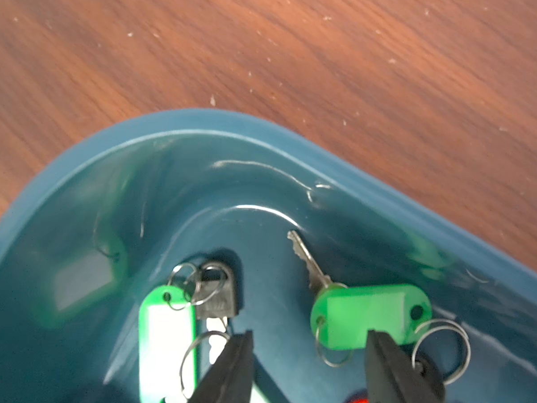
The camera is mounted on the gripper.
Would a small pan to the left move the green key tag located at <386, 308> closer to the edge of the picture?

yes

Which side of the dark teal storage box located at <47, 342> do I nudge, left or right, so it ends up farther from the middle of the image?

right

